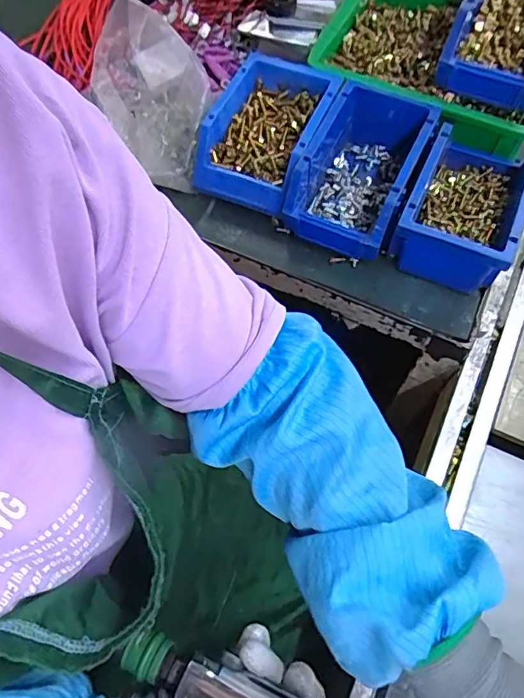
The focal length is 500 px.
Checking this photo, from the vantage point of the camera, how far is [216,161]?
1.695 ft

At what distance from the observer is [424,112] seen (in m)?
0.501

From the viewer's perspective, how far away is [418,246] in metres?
0.459

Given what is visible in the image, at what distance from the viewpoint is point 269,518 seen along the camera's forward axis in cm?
49.6

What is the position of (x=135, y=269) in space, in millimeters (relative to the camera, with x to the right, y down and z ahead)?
(-59, -37, 236)

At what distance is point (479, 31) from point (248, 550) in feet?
1.825

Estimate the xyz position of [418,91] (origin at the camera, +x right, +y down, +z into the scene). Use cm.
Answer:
(16.1, -26.5, 51.9)

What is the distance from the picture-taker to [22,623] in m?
0.233

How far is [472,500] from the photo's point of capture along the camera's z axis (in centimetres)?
42.7

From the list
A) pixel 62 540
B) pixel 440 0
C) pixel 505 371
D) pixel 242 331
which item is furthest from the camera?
pixel 440 0

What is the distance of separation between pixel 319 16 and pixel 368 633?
0.635m

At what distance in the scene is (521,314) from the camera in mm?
508

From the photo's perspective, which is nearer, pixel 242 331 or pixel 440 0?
pixel 242 331

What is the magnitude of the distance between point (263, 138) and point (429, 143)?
0.167m

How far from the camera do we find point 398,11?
58.2cm

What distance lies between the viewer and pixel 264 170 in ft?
1.670

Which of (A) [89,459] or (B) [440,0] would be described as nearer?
(A) [89,459]

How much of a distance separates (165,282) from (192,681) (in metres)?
0.222

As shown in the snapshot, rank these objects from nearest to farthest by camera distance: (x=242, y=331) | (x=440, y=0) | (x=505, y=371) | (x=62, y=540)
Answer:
(x=62, y=540)
(x=242, y=331)
(x=505, y=371)
(x=440, y=0)

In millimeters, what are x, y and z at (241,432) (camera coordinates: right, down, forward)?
(-13, 54, 319)

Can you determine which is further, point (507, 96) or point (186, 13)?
point (186, 13)

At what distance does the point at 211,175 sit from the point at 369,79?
0.192m

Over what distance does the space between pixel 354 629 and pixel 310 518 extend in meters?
0.062
